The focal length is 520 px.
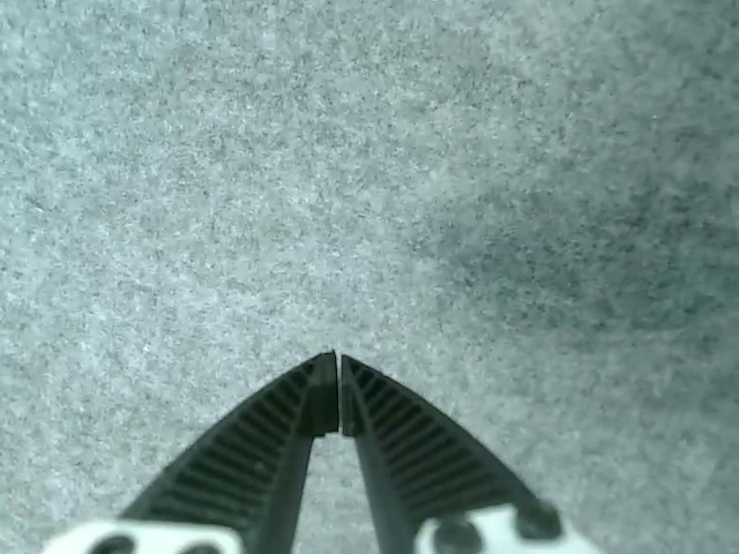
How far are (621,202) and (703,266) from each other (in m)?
0.032

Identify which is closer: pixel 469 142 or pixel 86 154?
pixel 469 142

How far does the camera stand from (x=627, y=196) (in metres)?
0.167

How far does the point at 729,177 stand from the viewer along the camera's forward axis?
16.1cm

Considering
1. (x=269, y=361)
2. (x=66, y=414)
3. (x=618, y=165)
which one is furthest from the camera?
(x=66, y=414)

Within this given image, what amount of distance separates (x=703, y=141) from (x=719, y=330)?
0.197 feet

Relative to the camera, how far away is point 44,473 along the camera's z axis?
0.737 feet

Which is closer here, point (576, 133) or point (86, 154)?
point (576, 133)

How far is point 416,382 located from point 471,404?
2.1 cm

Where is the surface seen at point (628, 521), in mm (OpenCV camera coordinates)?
(90, 83, 179)

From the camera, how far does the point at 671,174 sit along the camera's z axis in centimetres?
16.4

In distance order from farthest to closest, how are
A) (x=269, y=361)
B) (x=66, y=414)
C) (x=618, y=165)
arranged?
(x=66, y=414) → (x=269, y=361) → (x=618, y=165)

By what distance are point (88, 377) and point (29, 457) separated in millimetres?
49

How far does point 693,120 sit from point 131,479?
245mm

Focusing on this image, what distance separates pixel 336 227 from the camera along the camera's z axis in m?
0.188

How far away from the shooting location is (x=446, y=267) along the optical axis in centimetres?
18.1

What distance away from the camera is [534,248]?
6.88 inches

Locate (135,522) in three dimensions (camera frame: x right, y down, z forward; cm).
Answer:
(-3.4, 3.6, 7.7)

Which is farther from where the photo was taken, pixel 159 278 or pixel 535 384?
pixel 159 278

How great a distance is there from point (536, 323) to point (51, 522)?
0.724 feet

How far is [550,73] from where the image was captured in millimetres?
168

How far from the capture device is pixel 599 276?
0.564 feet

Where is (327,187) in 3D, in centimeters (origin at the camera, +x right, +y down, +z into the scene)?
(-1.4, -3.2, 18.7)
